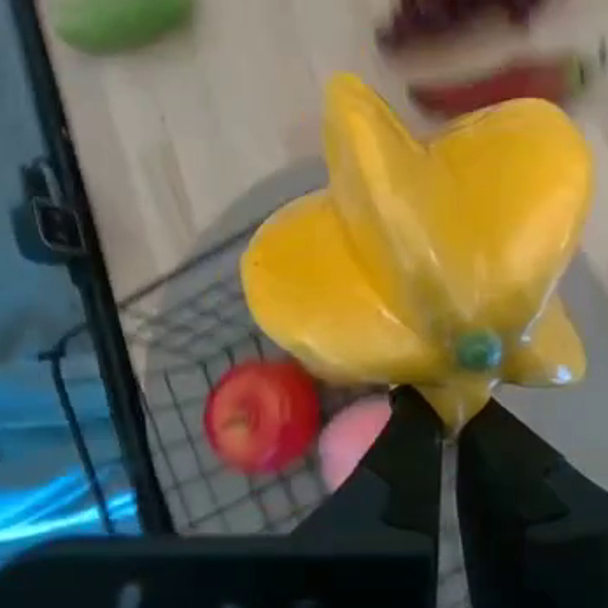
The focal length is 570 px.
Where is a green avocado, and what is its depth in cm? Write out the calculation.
Location: (102, 27)
Edges: (55, 27), (176, 27)
Size in the image = 176 − 55 = 121 px
True size ≈ 11.2 cm
Distance = focal length × true size ÷ size in the image = 570 × 11.2 ÷ 121 = 52.8 cm
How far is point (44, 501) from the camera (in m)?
0.92
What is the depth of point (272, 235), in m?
0.11
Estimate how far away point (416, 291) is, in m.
0.09
